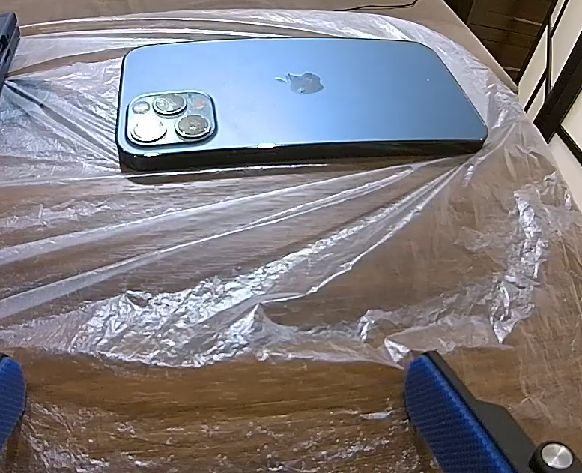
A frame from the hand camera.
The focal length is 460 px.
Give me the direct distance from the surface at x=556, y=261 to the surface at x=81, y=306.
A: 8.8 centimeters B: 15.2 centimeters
B
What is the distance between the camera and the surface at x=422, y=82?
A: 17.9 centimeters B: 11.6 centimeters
A
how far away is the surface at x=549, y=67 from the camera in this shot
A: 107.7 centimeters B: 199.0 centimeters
A
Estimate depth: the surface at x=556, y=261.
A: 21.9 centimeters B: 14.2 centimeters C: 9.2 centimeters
B
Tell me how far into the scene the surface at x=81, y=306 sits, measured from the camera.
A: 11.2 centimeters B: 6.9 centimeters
A
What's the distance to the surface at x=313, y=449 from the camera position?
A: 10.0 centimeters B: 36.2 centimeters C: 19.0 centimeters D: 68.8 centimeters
A
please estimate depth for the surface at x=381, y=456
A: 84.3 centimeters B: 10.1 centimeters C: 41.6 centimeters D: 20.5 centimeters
B
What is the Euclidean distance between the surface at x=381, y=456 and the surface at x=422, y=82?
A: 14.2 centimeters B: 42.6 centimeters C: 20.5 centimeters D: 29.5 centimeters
A
